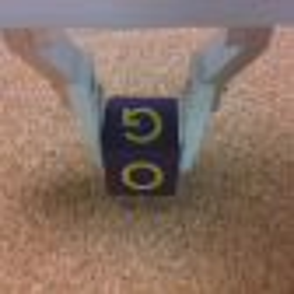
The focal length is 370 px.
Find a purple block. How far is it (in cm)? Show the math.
Location: (141, 145)
Edge pixels: (103, 147), (176, 147)
Size in the image = 176 - 103 = 73 px
True size ≈ 3.3 cm
Distance = focal length · true size / size in the image = 370 · 3.3 / 73 = 16.7 cm
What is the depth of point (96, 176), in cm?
21.5
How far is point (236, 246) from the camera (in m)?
0.182
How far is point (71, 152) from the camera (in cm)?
22.9
